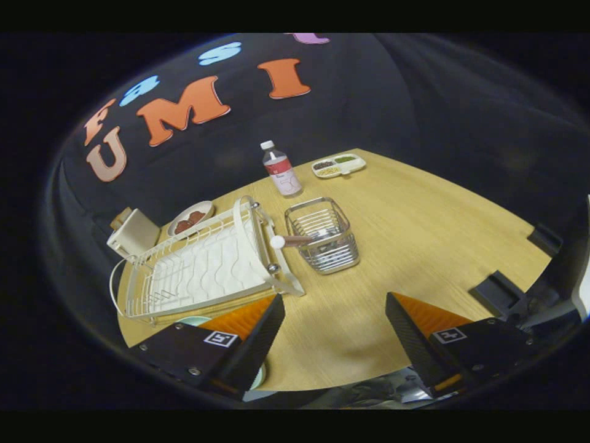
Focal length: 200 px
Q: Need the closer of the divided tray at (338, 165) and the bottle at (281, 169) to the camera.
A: The bottle
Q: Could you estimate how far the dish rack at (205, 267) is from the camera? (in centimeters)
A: About 37.5 cm
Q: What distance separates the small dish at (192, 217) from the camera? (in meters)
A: About 0.615 m
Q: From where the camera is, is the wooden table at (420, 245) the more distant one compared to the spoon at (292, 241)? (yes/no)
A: Yes
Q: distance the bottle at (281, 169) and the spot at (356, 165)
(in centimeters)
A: About 22.4 cm
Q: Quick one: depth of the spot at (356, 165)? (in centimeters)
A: About 54.1 cm
